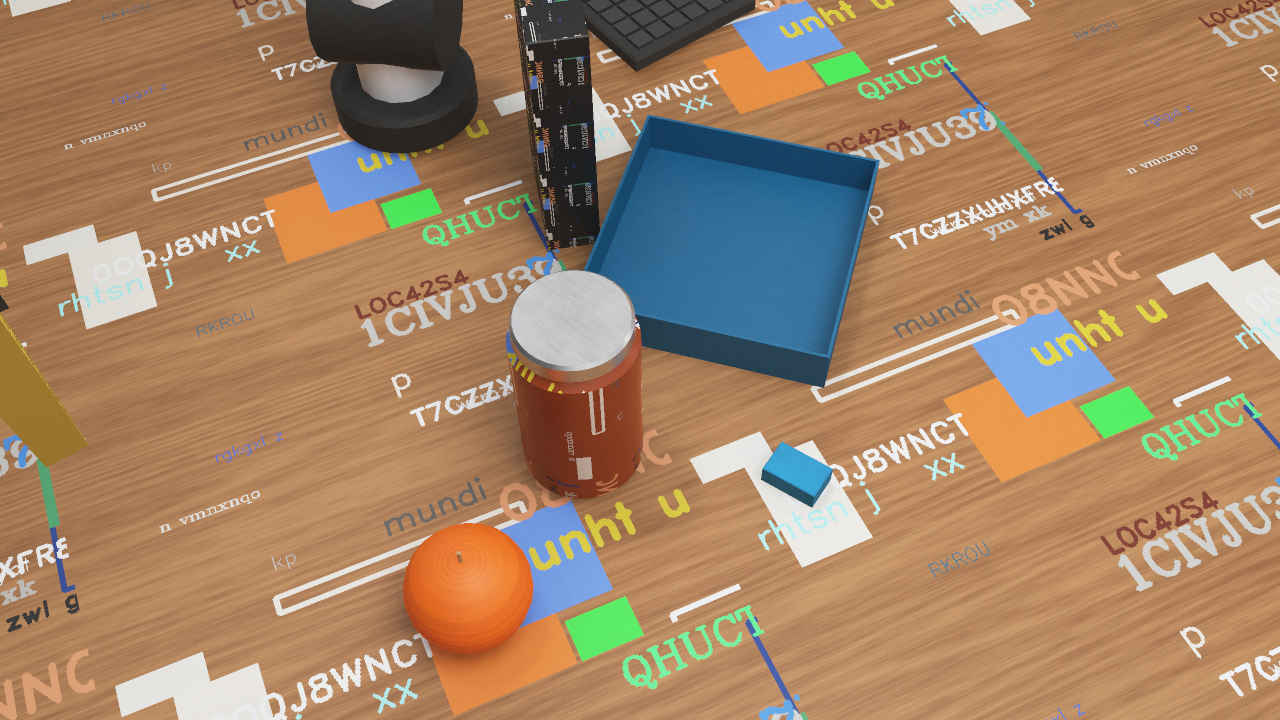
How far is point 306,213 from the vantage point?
95.9cm

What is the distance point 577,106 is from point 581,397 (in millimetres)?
220

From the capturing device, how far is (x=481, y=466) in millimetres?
827

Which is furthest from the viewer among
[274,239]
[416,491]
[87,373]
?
[274,239]

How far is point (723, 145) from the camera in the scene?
0.967 metres

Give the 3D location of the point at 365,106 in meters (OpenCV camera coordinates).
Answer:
(-0.214, -0.198, 0.976)

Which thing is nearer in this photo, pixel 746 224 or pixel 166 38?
pixel 746 224

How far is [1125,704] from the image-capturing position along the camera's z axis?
0.728m

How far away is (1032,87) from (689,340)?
0.397 metres

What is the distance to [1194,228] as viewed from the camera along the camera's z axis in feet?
3.083

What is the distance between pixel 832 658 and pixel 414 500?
283 millimetres

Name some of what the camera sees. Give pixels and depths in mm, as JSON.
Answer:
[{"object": "block", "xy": [796, 474], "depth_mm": 802}, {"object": "jar", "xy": [577, 382], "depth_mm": 706}]

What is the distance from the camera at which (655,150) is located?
38.96 inches

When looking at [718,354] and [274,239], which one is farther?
[274,239]

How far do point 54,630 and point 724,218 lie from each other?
1.753ft

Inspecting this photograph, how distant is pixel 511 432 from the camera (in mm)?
842

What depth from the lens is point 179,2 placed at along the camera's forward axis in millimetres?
1106

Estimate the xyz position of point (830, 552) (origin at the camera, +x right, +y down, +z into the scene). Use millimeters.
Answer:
(120, 121, 787)
